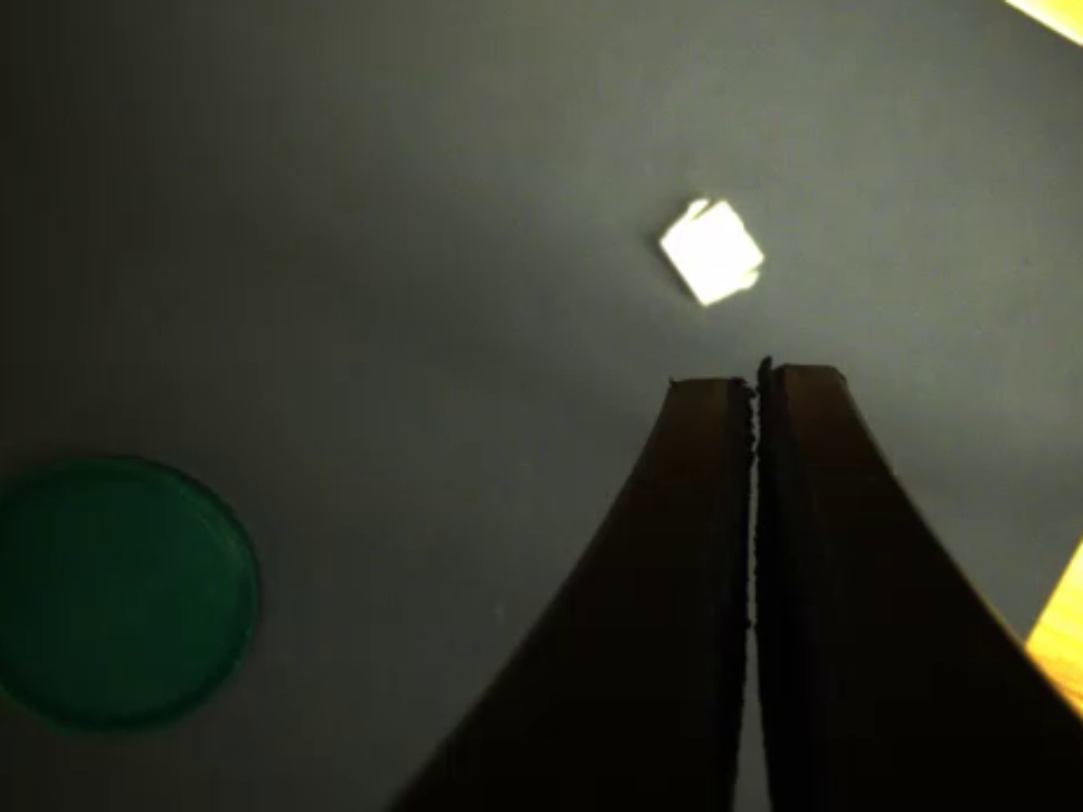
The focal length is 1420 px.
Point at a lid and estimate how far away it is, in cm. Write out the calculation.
Position in the image: (115, 595)
Opposite edges: (128, 457), (128, 731)
Span in the image = 731 - 457 = 274 px
True span ≈ 7.3 cm
Distance = focal length × true span / span in the image = 1420 × 7.3 / 274 = 37.8 cm
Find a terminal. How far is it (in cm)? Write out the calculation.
Position in the image: (714, 253)
Opposite edges: (684, 211), (738, 293)
Span in the image = √((738 - 684)² + (293 - 211)²) = 98 px
True span ≈ 2.7 cm
Distance = focal length × true span / span in the image = 1420 × 2.7 / 98 = 39.1 cm
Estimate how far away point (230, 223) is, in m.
0.37
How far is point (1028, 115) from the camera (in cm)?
39.3
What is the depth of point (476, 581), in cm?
38.3
